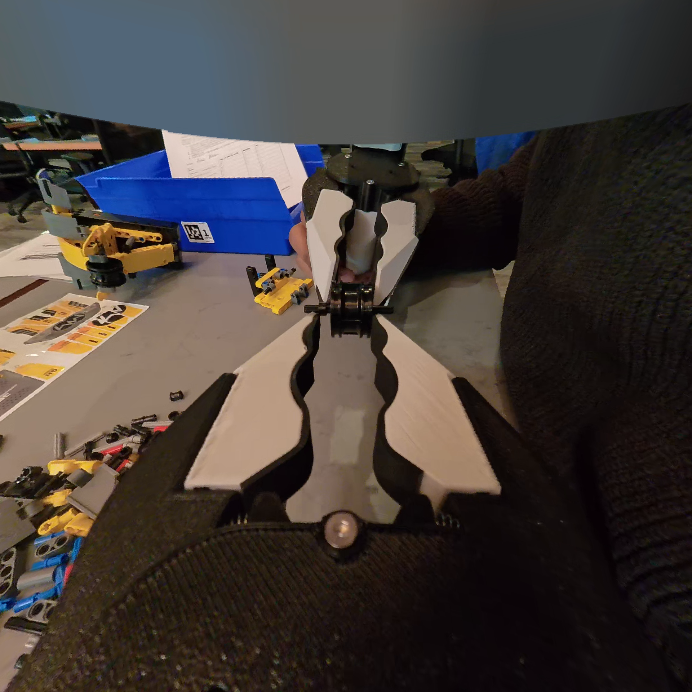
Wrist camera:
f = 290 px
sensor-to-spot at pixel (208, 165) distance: 50.2 centimeters.
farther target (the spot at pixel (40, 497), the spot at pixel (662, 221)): The spot at pixel (40, 497).
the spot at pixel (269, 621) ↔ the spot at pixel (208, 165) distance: 62.2 centimeters.
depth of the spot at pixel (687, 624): 9.1 centimeters.
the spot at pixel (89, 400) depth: 24.0 centimeters.
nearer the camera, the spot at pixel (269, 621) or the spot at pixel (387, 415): The spot at pixel (269, 621).
